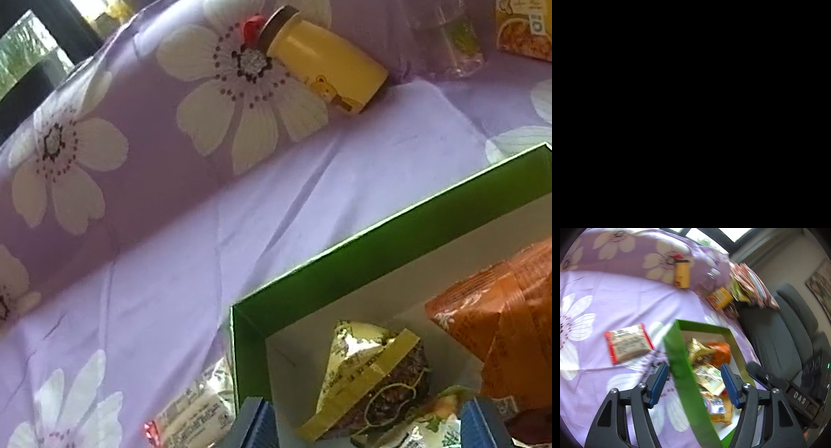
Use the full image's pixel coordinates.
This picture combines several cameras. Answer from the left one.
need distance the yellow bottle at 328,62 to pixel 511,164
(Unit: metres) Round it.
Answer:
Best guess: 0.29 metres.
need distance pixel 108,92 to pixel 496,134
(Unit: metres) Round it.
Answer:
Best guess: 0.47 metres.
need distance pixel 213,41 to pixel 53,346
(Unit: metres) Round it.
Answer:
Best guess: 0.41 metres.
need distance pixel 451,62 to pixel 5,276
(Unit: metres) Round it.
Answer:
Best guess: 0.72 metres.
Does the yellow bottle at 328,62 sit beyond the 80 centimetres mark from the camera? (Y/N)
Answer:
N
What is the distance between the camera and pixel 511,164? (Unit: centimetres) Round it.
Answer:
The depth is 23 centimetres.
